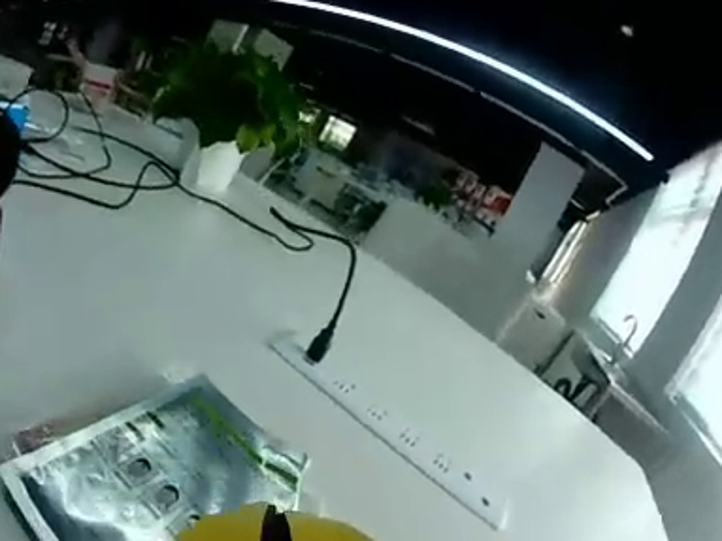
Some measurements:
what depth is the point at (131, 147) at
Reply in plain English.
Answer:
It's about 80.2cm away.
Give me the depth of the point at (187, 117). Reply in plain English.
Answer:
Somewhere near 69.4cm.
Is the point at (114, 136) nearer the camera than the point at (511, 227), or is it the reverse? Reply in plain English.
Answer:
The point at (114, 136) is in front.
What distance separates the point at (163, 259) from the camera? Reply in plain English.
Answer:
Somewhere near 41.5cm.
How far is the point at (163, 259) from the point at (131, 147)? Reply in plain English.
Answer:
About 57.1cm.
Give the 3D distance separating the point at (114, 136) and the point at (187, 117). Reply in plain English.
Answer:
Approximately 29.7cm.
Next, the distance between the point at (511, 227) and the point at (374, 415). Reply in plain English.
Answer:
489.7cm
